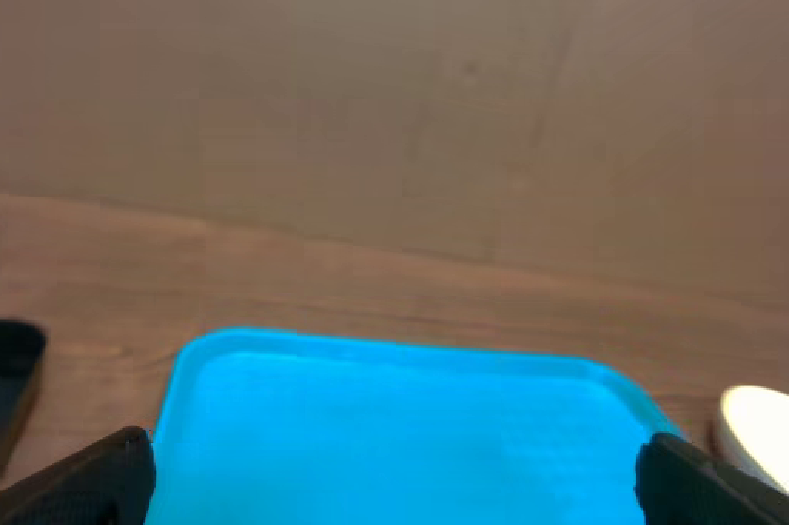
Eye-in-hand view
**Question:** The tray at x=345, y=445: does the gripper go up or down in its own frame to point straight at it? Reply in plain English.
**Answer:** Move down.

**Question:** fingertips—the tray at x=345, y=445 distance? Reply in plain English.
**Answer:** 26.7 centimeters away.

